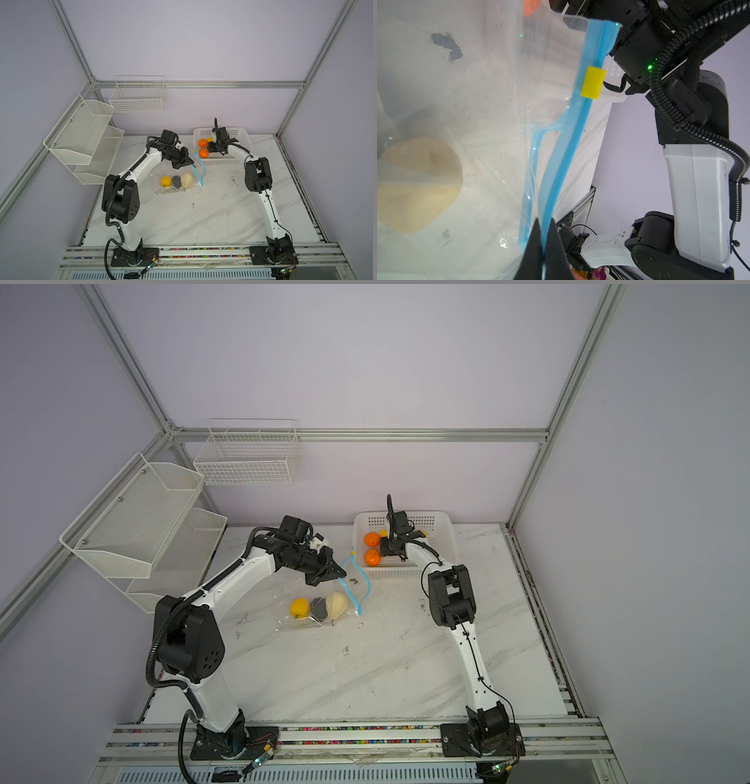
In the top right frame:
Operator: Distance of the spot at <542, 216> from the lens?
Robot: 8.7 cm from the camera.
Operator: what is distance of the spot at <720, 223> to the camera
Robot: Roughly 21.4 cm.
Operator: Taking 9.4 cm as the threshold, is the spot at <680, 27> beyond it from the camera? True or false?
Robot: True
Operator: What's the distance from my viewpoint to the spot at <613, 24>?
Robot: Approximately 7.3 cm.
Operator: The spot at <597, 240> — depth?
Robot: The spot at <597, 240> sits about 44.2 cm away.
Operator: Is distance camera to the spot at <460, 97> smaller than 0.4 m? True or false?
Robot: True
